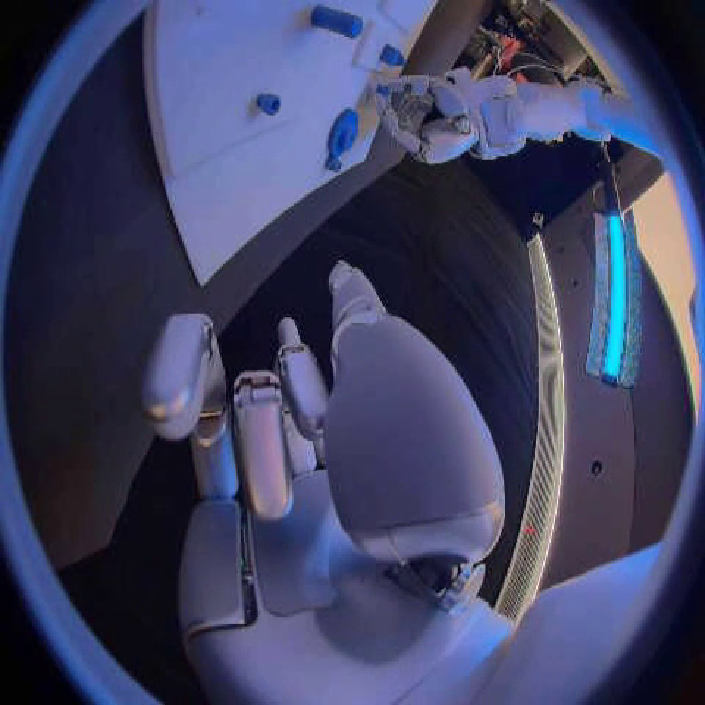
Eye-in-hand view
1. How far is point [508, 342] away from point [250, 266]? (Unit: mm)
1619
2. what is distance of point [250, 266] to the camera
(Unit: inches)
10.2
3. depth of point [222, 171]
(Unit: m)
0.121
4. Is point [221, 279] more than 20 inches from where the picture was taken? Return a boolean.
False
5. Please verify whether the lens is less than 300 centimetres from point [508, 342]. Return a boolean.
True
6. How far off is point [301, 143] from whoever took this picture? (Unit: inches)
7.2
